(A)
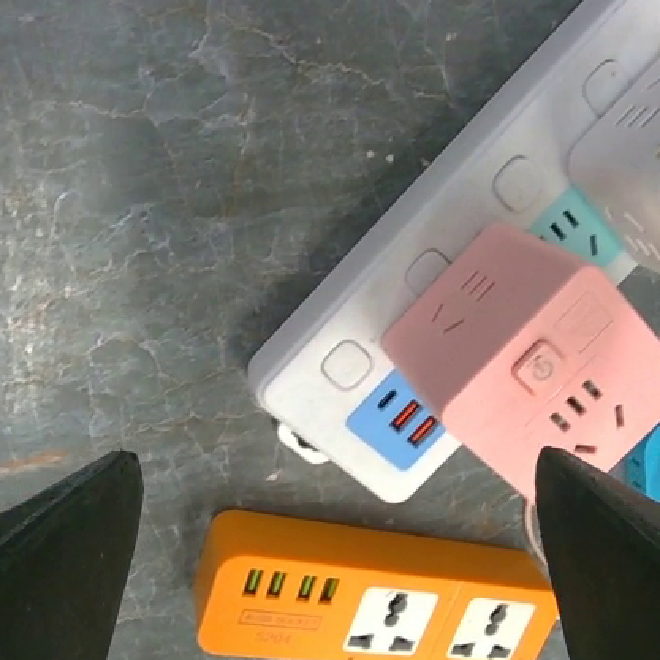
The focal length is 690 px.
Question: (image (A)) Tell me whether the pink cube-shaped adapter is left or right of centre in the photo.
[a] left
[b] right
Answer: [b] right

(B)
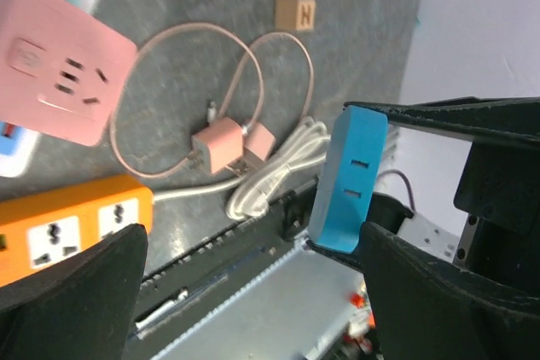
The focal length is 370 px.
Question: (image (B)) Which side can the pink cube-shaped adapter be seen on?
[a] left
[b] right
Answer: [a] left

